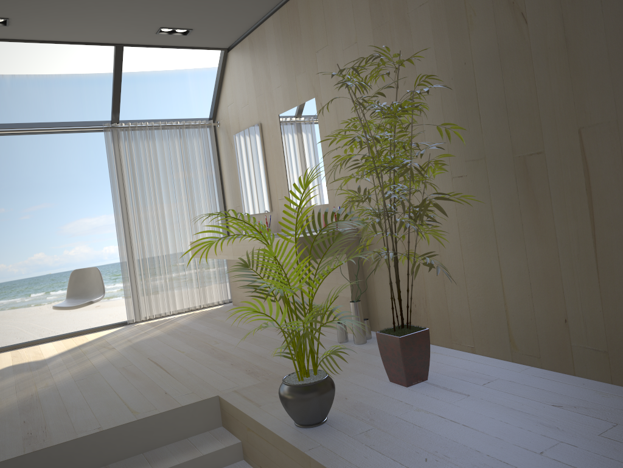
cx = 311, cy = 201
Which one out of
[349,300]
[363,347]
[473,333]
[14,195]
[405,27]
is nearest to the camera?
[473,333]

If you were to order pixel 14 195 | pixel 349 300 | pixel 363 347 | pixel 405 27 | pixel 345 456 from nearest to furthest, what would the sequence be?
pixel 345 456
pixel 405 27
pixel 363 347
pixel 349 300
pixel 14 195

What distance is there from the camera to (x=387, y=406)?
2522 mm

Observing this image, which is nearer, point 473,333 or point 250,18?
point 473,333

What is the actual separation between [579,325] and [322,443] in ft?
4.38

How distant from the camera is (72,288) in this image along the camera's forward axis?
203 inches

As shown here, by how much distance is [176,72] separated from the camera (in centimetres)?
1591

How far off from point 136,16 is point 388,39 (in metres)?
2.29

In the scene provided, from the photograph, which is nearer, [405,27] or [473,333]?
[473,333]

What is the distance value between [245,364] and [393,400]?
1.27 meters

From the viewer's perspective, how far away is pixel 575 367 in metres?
2.59

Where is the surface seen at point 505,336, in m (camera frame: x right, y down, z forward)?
(1.06, 0.73, 2.93)

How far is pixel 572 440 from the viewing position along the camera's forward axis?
1970 mm

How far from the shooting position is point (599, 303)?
96.5 inches

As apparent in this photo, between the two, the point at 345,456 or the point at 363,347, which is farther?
the point at 363,347

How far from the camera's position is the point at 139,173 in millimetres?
5709

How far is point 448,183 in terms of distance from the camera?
3.18 m

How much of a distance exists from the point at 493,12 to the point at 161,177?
13.3ft

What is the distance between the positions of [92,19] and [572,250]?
403cm

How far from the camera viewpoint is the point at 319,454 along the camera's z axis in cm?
212

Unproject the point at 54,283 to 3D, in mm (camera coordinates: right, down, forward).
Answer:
(-6929, 2191, 14517)

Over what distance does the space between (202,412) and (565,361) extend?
1.89m

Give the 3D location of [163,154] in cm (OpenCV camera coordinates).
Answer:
(-160, -51, 582)
